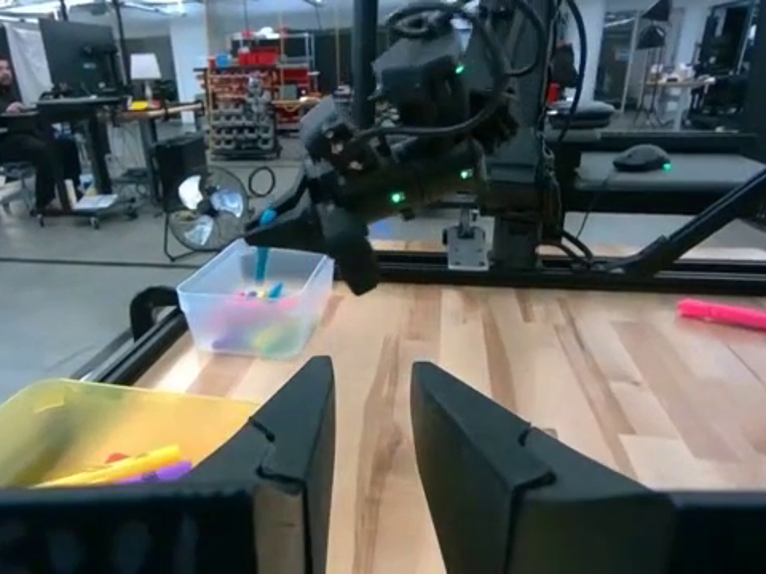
Along the gripper's pointing direction, would the yellow marker located at x=150, y=461 lie beyond a 0.11 m advance? Answer yes or no.
Answer: yes
Horizontally speaking, is the blue marker located at x=267, y=217 right of the tool tip? Answer yes or no.
Answer: no
Camera frame question: should the TCP go up or down to point at the yellow bin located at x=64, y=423?
Answer: down
Please estimate how far the yellow bin lies ahead of the gripper tips along its pointing axis. In meters, please. Leave out the unit.
Answer: 0.212
Advance the TCP 0.3 m along its approach direction: would it remain short of the blue marker located at x=267, y=217? Answer yes or no.
Answer: yes
